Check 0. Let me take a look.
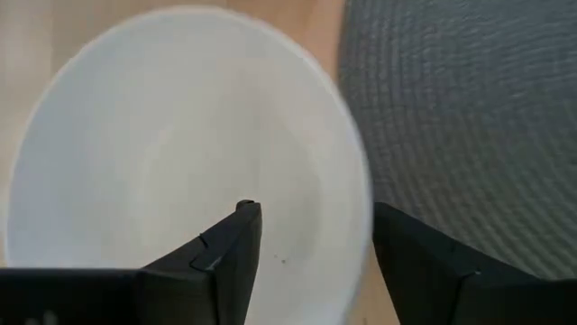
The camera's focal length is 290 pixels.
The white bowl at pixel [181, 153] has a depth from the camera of 0.170 meters.
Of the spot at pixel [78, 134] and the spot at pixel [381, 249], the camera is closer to the spot at pixel [381, 249].
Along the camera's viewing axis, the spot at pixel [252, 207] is 0.100 meters out.
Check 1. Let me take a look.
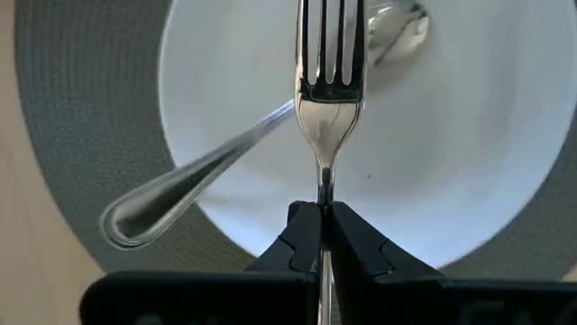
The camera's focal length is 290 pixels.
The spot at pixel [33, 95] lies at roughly 0.192 meters from the camera.
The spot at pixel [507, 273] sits 0.185 meters from the camera.
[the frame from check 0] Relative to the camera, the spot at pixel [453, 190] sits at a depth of 0.141 meters.
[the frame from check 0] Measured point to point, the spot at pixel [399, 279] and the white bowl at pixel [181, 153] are 0.134 meters apart.
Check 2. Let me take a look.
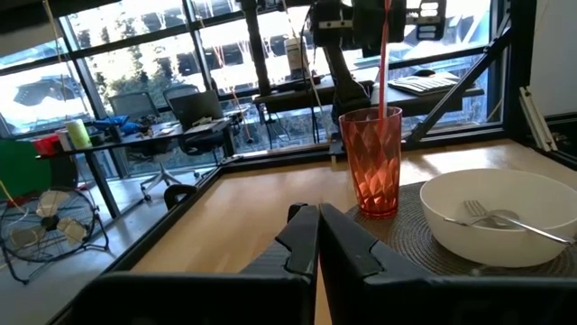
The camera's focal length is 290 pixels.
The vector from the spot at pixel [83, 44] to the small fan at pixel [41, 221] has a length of 2.249 meters.
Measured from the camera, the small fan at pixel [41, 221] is 2.293 meters away.
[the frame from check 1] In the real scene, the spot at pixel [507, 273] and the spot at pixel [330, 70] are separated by 0.182 meters, point to point.
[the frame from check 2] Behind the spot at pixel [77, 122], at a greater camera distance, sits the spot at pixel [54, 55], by 1.199 meters.
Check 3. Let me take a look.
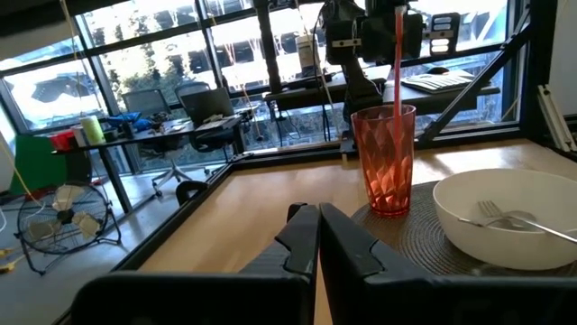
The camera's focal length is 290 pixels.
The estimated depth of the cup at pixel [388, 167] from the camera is 0.428 meters.
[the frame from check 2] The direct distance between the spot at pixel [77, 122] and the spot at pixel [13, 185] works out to 1.364 meters.
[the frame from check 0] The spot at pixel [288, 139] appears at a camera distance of 0.149 meters.
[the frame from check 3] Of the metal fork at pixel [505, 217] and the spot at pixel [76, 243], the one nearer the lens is the metal fork at pixel [505, 217].
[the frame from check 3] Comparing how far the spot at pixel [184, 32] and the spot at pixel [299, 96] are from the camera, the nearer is the spot at pixel [299, 96].
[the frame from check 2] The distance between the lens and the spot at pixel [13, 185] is 2.886 meters.
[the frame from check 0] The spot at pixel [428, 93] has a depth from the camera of 0.149 meters.
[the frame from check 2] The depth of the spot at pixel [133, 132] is 2.544 meters.
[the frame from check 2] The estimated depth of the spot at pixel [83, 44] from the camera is 3.430 meters.
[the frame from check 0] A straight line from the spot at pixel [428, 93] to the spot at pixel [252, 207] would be 0.110 meters long.
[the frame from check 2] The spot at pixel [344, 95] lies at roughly 0.686 meters from the camera.
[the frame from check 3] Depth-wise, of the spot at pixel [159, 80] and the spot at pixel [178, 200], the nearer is the spot at pixel [178, 200].
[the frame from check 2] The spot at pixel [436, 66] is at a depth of 3.085 meters.
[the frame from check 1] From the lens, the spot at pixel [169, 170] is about 0.191 meters away.
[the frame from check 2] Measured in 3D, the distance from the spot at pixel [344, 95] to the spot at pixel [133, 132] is 2.395 meters.
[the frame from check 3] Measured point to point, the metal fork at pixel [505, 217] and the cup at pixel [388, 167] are 0.165 meters apart.
